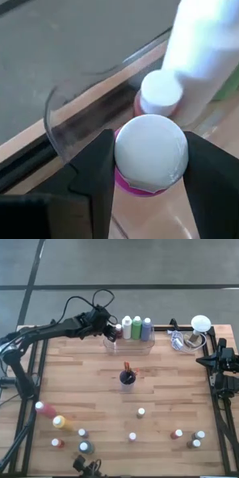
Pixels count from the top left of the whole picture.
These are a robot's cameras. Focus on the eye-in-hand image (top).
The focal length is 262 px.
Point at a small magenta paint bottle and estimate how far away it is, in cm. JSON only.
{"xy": [149, 158], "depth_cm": 9.1}
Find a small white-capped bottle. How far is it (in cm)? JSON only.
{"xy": [159, 94], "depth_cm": 16.7}
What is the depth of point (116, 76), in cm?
26.6
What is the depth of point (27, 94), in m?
1.195
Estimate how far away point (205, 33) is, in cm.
14.1
